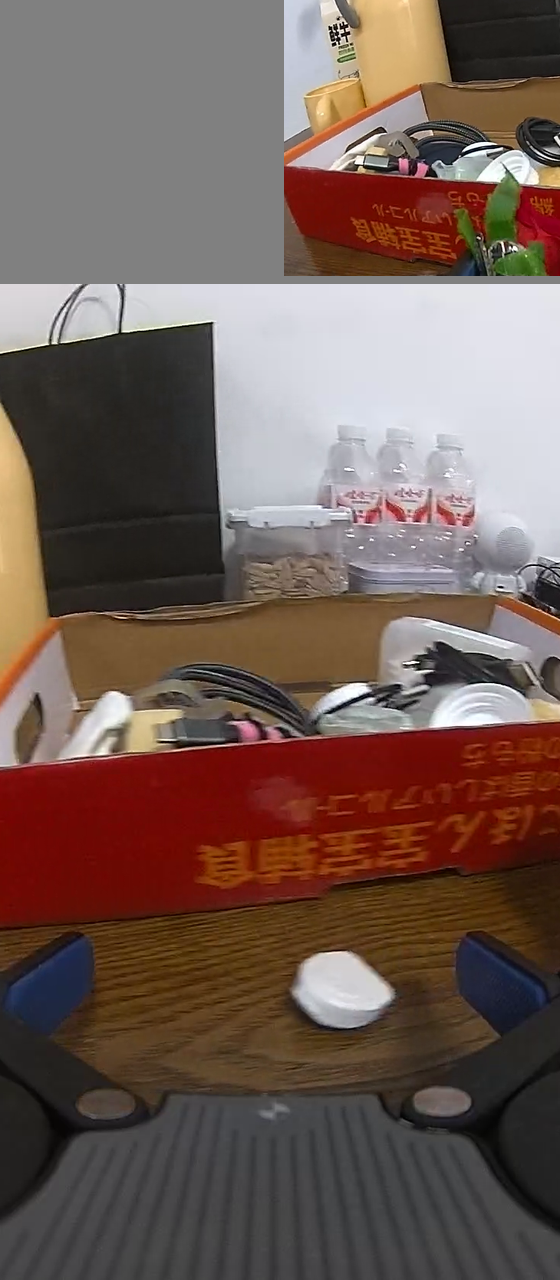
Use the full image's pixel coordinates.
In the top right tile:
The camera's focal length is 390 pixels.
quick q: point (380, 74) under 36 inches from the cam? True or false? true
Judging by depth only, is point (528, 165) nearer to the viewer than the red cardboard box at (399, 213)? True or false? true
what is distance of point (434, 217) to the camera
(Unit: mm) 222
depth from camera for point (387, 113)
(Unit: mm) 430
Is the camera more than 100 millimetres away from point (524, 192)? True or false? true
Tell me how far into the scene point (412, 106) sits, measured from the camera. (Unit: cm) 46.6
